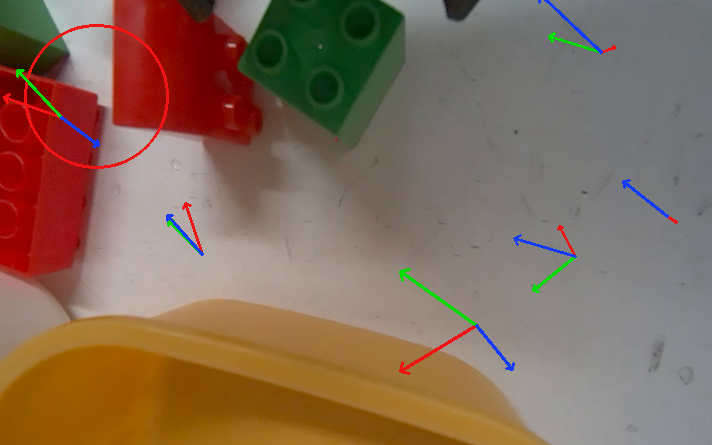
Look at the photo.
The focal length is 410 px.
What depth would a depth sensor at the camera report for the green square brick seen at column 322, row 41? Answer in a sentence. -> From where the picture was taken, the green square brick seen at column 322, row 41 is about 10.1 centimetres away.
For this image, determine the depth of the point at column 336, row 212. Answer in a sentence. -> The point at column 336, row 212 is at a depth of 14.5 centimetres.
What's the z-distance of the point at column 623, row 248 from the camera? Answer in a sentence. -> The z-distance from the camera to the point at column 623, row 248 is 13.5 centimetres.
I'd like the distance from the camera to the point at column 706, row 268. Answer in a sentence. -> The estimated depth of the point at column 706, row 268 from the camera is 13.3 centimetres.
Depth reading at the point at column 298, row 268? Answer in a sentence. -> The depth of the point at column 298, row 268 is 14.8 centimetres.
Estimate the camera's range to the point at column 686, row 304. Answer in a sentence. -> The point at column 686, row 304 appears at a camera distance of 13.4 centimetres.
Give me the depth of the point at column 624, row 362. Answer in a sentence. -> The photo places the point at column 624, row 362 at a depth of 13.8 centimetres.
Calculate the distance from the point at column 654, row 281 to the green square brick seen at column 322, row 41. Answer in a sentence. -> In the real scene, the point at column 654, row 281 and the green square brick seen at column 322, row 41 are separated by 12.3 centimetres, point to point.
